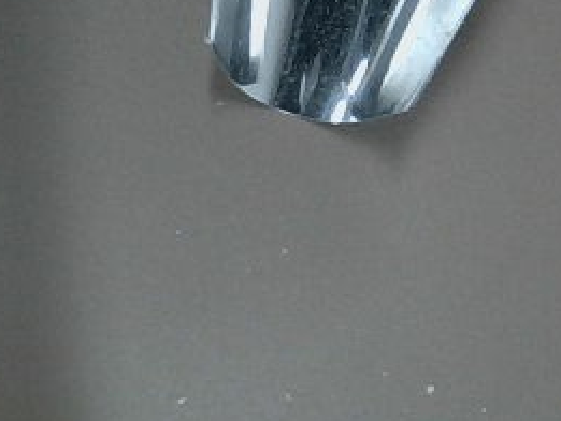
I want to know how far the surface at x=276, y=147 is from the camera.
approx. 32.8 centimetres
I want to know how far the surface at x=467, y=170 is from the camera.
approx. 33.4 centimetres
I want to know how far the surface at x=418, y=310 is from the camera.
approx. 33.7 centimetres
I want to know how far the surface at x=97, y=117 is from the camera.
approx. 32.3 centimetres
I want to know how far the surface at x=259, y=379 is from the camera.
approx. 33.5 centimetres
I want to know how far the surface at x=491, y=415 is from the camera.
approx. 34.2 centimetres
